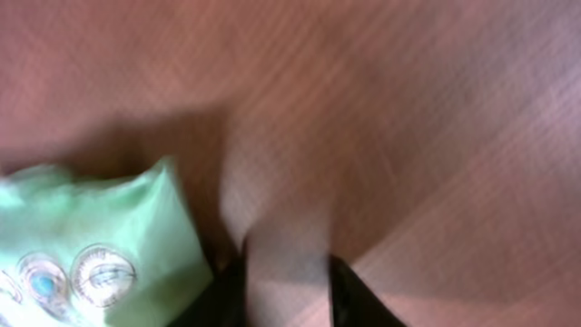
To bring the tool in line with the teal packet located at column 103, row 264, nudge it left.
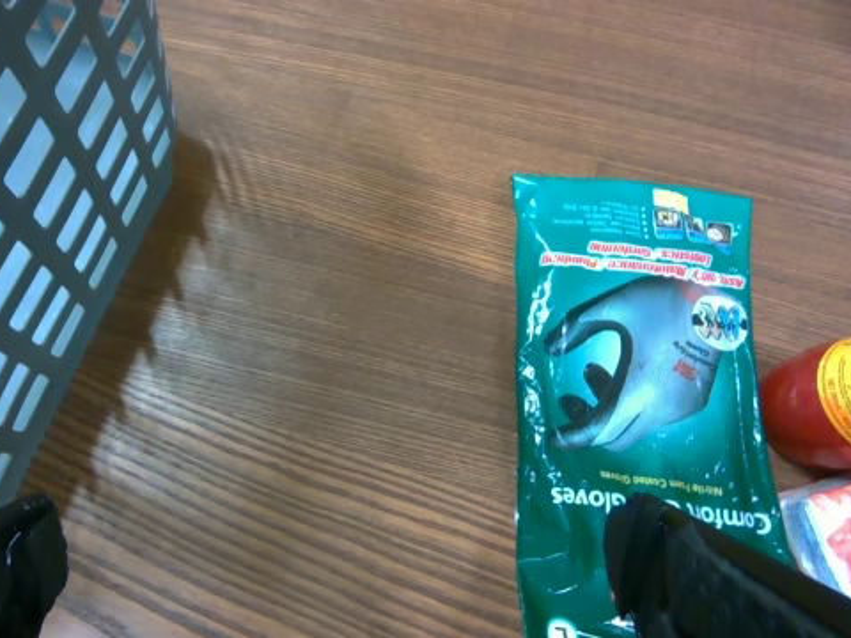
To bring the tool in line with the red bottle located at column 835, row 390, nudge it right.
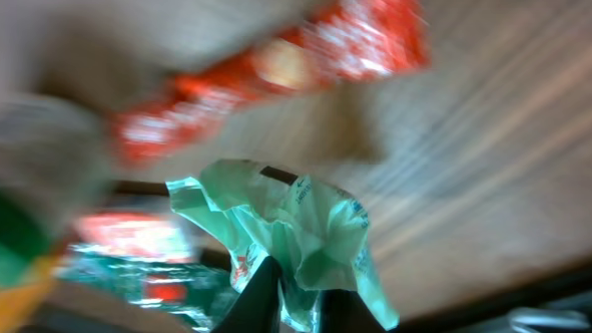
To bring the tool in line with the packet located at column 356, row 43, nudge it right.
